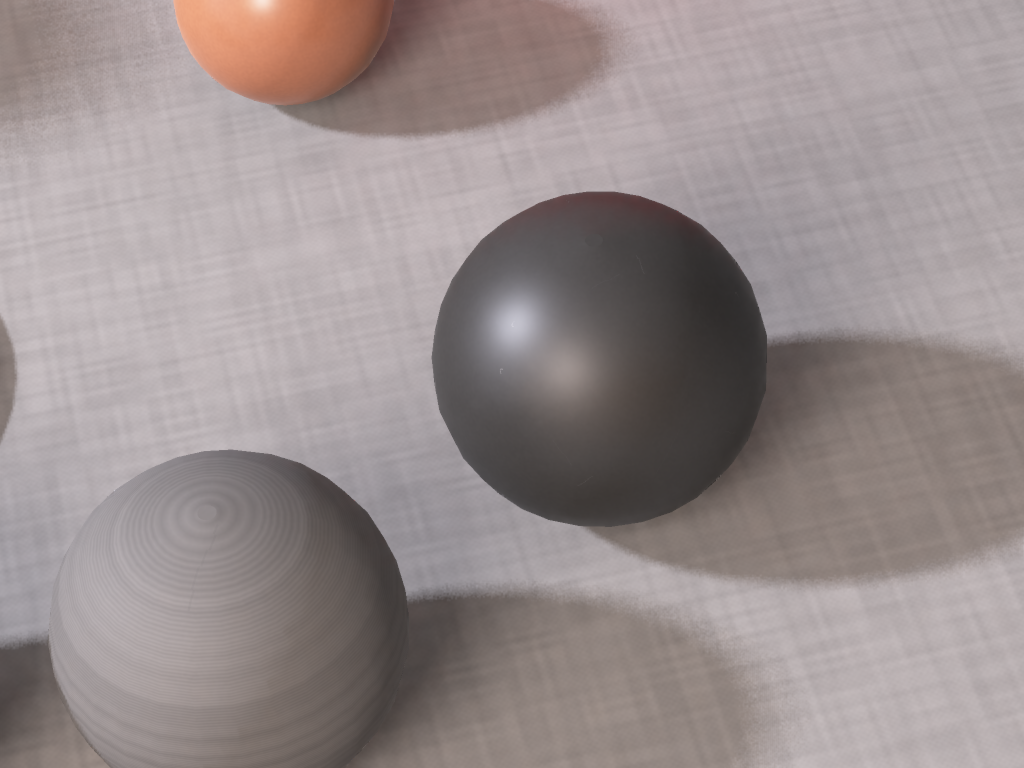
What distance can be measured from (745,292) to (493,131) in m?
0.107

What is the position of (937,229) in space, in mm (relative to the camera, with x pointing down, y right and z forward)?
(-29, 80, 584)

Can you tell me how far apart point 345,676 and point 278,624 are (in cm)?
1.4

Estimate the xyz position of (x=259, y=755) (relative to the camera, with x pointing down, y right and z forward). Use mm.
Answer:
(56, -38, 471)

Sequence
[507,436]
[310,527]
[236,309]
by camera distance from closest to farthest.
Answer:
1. [310,527]
2. [507,436]
3. [236,309]

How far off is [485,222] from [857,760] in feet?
0.463

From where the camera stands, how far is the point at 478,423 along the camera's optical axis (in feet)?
1.676

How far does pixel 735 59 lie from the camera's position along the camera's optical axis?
24.39 inches

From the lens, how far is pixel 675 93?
0.614 meters

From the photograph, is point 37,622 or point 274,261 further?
point 274,261

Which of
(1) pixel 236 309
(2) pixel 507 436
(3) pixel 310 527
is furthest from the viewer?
(1) pixel 236 309

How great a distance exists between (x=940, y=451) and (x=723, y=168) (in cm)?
8.2

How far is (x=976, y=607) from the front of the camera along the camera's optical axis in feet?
1.716

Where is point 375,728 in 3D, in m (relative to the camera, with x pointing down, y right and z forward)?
(0.054, -0.021, 0.487)

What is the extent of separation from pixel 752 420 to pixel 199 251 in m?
0.126

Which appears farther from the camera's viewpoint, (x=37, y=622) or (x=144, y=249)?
(x=144, y=249)

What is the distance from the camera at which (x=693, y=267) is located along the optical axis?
1.667 feet

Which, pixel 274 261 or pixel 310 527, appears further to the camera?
pixel 274 261

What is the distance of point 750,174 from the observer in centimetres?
59.7

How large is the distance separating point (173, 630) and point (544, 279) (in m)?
0.087

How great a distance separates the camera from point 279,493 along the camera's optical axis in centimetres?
47.7

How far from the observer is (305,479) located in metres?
0.484

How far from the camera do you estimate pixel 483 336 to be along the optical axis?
50.7 centimetres
